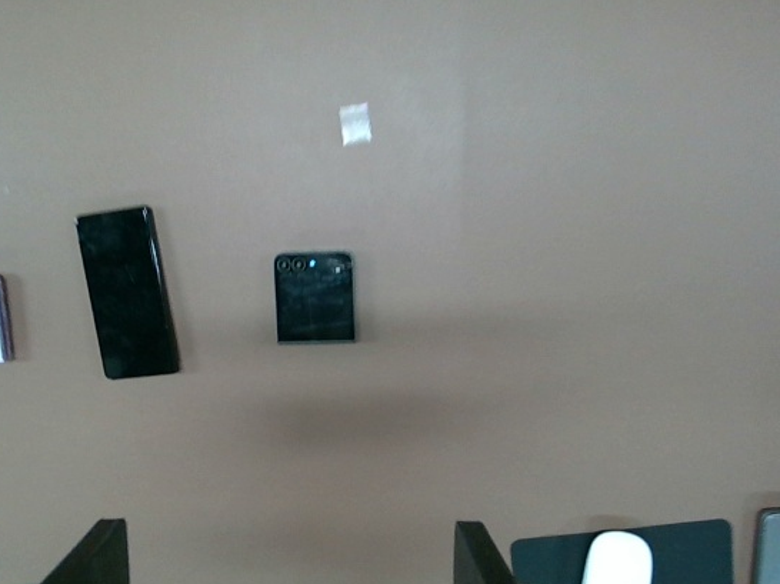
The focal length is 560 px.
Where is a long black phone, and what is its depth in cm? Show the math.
Location: (117, 240)
Endpoints: (112, 211), (143, 374)
Size in the image = √((143 − 112)² + (374 − 211)²) = 166 px
Real size ≈ 15.4 cm
Distance from the camera = focal length × real size / size in the image = 560 × 15.4 / 166 = 52.0 cm
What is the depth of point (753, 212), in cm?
46.2
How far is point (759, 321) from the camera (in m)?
0.480
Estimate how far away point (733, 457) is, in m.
0.506
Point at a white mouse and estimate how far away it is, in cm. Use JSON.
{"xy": [619, 560], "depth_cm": 51.3}
